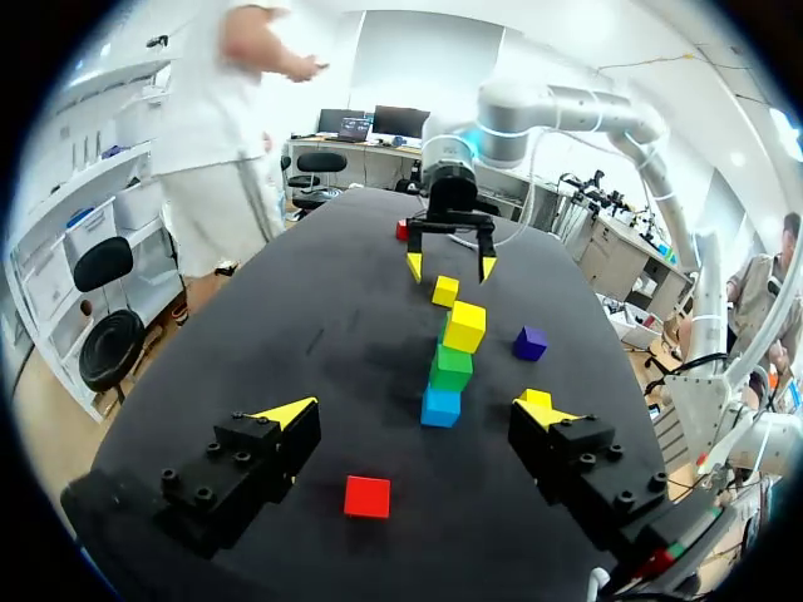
To pick up the yellow cube located at column 464, row 332, how wide is it across?
Options: 2 centimeters | 6 centimeters | 3 centimeters
3 centimeters
